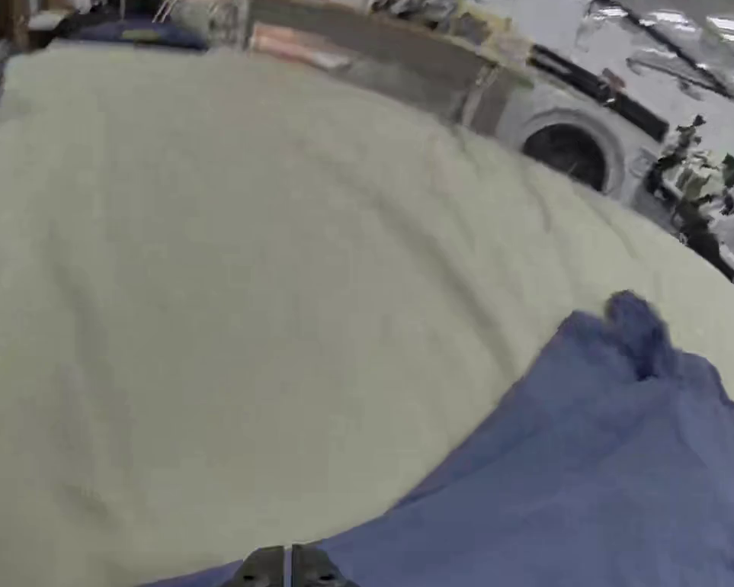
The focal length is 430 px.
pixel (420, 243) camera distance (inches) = 16
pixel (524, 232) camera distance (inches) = 21
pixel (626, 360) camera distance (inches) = 16
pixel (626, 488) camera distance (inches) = 11
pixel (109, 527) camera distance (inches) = 5
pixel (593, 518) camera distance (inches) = 10
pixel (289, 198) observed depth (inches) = 15
